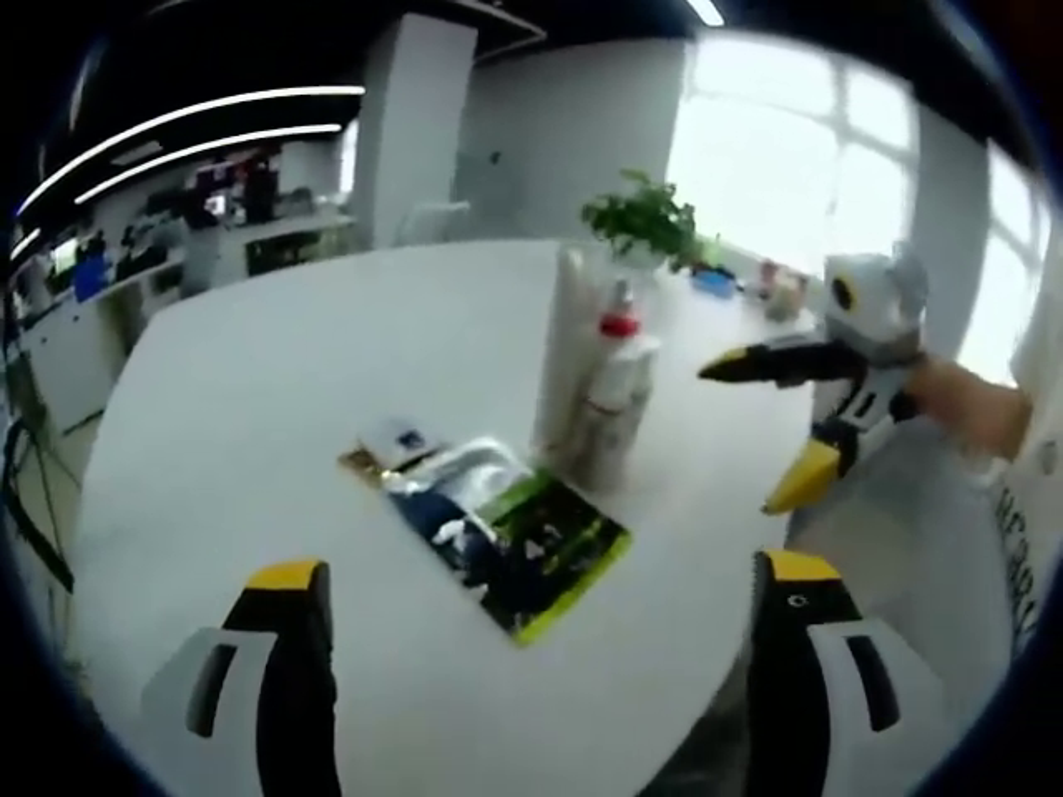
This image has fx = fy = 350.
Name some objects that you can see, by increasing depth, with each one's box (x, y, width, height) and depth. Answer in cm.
blue object: [384, 483, 84, 57], 24.0 cm
green potted plant: [581, 169, 122, 102], 89.3 cm
blue object: [693, 271, 43, 28], 111.2 cm
white chair: [394, 201, 76, 45], 113.7 cm

